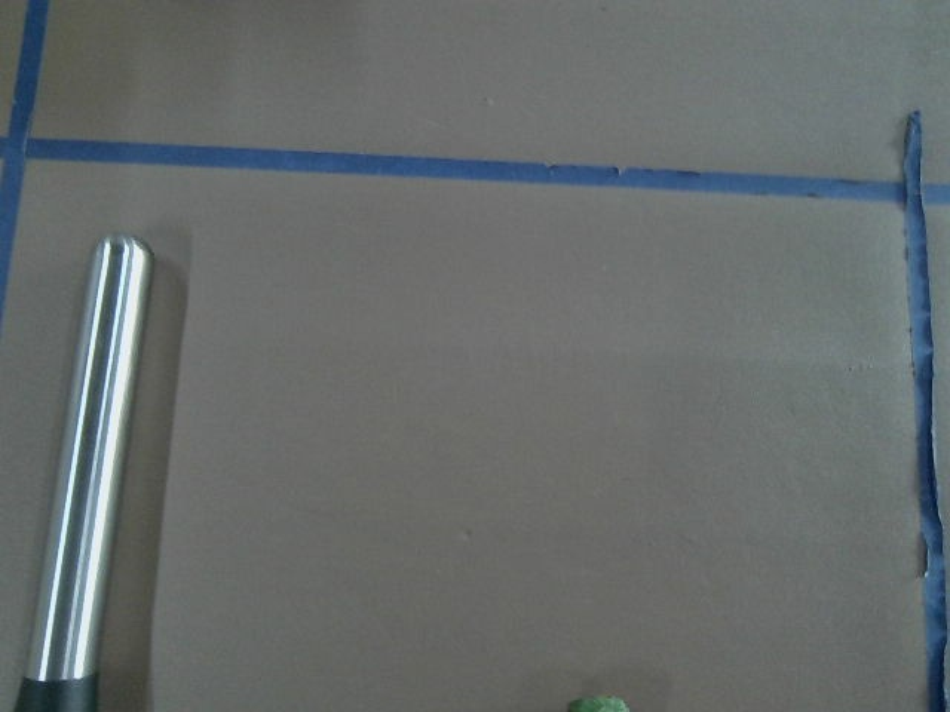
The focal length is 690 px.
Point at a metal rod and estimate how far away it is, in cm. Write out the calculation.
Position in the image: (64, 651)
Opposite edges: (59, 680), (128, 235)
Apparent size = sqrt((128 - 59)^2 + (680 - 235)^2) = 450 px
Real size ≈ 17.1 cm
Distance = focal length * real size / apparent size = 690 * 17.1 / 450 = 26.2 cm
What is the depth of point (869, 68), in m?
0.32
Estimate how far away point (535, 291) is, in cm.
29.9
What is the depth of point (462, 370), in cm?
29.4
